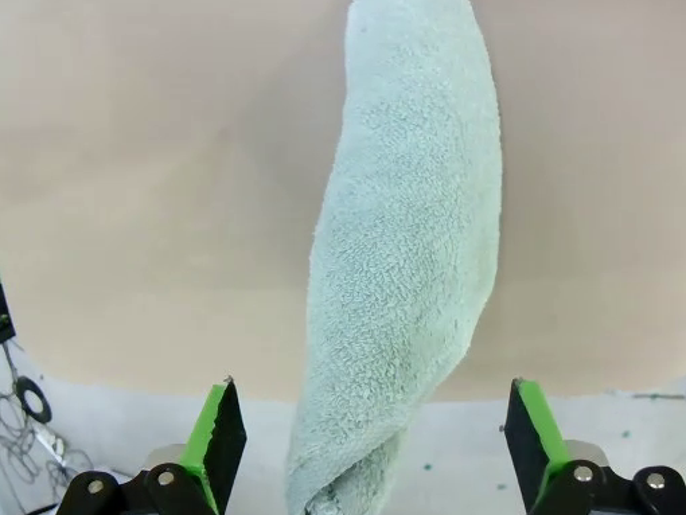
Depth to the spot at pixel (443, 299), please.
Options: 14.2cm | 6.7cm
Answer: 14.2cm
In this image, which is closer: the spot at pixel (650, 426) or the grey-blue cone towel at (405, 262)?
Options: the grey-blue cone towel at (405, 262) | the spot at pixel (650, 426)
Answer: the grey-blue cone towel at (405, 262)
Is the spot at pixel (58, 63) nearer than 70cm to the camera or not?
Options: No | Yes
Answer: Yes
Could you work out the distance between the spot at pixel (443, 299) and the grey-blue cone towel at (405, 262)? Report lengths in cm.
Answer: 1.6cm
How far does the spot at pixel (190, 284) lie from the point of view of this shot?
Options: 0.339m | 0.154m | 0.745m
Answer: 0.339m
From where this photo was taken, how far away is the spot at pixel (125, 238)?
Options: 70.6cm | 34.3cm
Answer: 34.3cm
